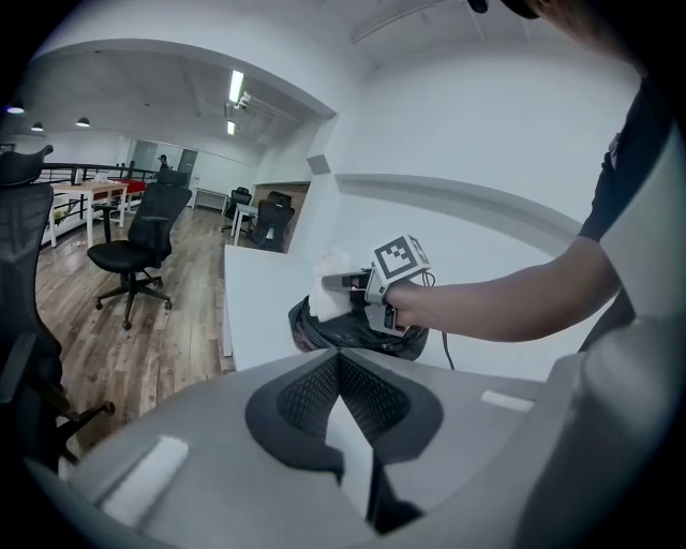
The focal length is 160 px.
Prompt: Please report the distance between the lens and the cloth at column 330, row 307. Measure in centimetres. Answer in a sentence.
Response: Measured from the camera, the cloth at column 330, row 307 is 32.9 centimetres away.

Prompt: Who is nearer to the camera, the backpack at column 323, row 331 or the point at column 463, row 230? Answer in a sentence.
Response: Measured from the camera, the closer of the backpack at column 323, row 331 and the point at column 463, row 230 is the backpack at column 323, row 331.

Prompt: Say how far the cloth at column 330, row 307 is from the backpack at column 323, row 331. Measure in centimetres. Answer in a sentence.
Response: A string stretched from the cloth at column 330, row 307 to the backpack at column 323, row 331 would measure 5.7 centimetres.

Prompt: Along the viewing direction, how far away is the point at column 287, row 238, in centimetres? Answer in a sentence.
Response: The range from the camera to the point at column 287, row 238 is 247.4 centimetres.

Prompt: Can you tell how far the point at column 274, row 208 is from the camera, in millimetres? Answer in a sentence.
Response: In this image, the depth of the point at column 274, row 208 is roughly 2007 millimetres.

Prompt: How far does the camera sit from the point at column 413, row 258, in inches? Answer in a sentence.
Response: In camera coordinates, the point at column 413, row 258 has a depth of 8.8 inches.

